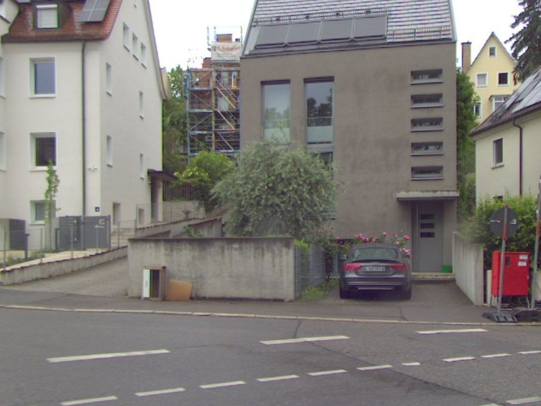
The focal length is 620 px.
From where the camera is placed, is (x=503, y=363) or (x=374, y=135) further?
(x=374, y=135)

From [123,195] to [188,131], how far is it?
108 feet

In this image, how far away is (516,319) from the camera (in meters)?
11.7

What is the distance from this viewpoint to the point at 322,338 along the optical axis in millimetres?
8828

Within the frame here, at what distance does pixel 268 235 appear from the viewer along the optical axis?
15.2 meters

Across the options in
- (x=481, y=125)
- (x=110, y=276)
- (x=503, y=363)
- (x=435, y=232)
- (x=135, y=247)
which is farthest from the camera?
(x=481, y=125)

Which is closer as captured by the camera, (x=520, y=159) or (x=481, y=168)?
(x=520, y=159)

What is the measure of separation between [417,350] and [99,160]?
68.4 ft

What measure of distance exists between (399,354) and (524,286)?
8.26m

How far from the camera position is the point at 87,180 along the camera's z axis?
25912 millimetres

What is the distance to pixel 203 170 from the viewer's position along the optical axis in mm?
38050

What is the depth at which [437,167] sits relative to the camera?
72.4 ft

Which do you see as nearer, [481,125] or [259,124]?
[259,124]

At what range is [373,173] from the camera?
22328 millimetres

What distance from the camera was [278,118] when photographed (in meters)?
19.1

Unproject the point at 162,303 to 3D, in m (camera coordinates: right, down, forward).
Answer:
(-2.16, 1.94, 12.24)

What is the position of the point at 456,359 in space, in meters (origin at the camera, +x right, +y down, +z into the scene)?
(2.36, 1.90, 7.68)

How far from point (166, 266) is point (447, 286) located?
25.5 feet

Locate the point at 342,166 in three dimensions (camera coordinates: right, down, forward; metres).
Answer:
(2.63, -1.25, 22.52)

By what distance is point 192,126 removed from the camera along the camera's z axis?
196ft

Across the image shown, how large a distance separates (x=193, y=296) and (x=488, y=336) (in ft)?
23.6

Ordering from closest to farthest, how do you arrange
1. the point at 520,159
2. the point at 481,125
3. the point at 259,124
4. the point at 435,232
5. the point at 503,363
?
the point at 503,363 < the point at 435,232 < the point at 259,124 < the point at 520,159 < the point at 481,125

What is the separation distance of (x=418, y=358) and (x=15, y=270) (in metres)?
13.0
